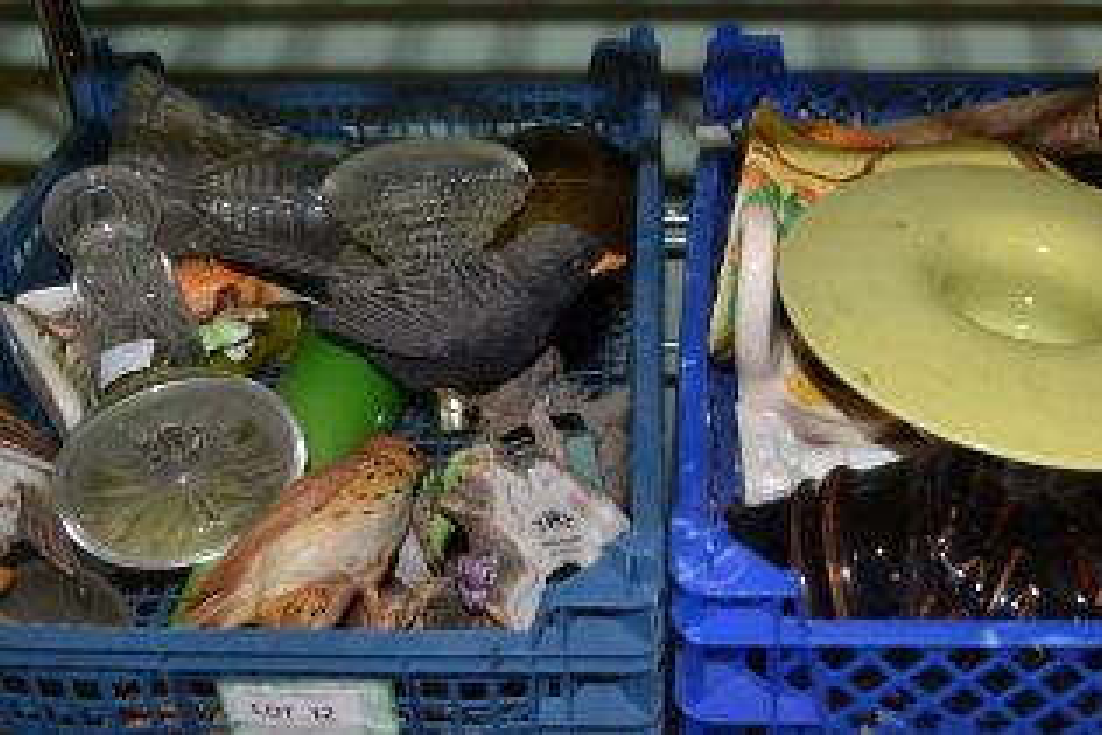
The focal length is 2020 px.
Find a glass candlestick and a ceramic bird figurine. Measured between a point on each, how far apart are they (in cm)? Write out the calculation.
Glass candlestick: at (120, 278), depth ≈ 116.3 cm
Ceramic bird figurine: at (463, 309), depth ≈ 111.2 cm
Offset in the image plane ≈ 20.4 cm
Depth offset = 116.3 − 111.2 = 5.1 cm
Straight-line distance = √(offset in the image plane² + depth offset²) = √(20.4² + 5.1²) = 21.0 cm
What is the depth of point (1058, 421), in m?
0.966
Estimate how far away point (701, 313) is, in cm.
107.8
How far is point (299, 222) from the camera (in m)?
1.230
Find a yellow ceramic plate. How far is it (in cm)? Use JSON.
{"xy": [1030, 316], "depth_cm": 110.3}
